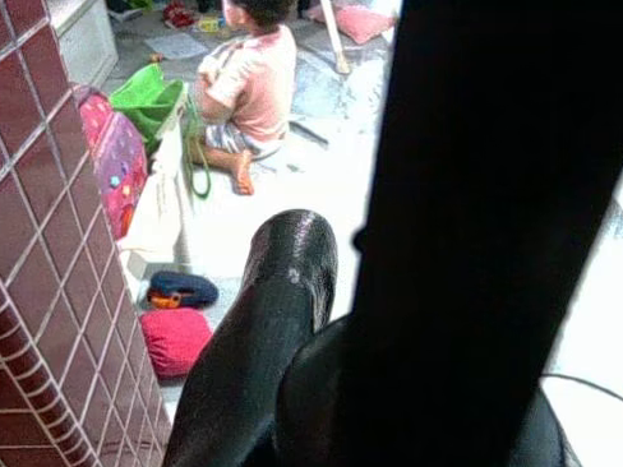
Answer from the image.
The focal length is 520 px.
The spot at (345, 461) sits 6 cm from the camera.
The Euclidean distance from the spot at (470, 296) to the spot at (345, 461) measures 3 cm.
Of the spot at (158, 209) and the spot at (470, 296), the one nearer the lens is the spot at (470, 296).
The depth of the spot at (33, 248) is 33 cm.
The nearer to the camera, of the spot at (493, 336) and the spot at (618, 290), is the spot at (493, 336).
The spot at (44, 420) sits 36 cm from the camera.
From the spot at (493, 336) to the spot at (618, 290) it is 130 cm.
